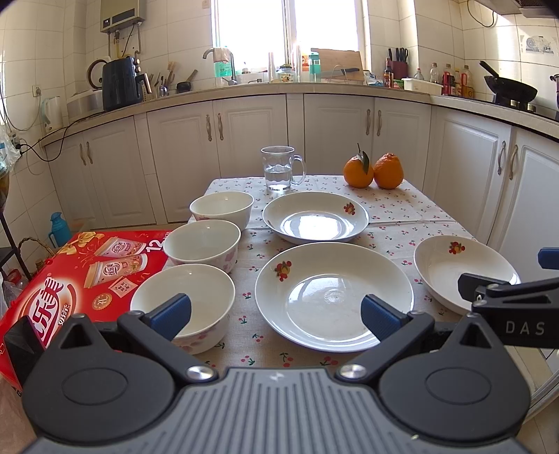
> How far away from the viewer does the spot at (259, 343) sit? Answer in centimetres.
25.3 cm
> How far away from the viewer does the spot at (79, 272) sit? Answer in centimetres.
39.7 cm
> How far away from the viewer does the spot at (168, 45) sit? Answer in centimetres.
132.7 cm
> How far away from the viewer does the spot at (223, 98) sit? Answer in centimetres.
112.9 cm
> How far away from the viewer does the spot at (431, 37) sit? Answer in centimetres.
111.7 cm
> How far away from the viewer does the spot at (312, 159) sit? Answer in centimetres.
133.6 cm
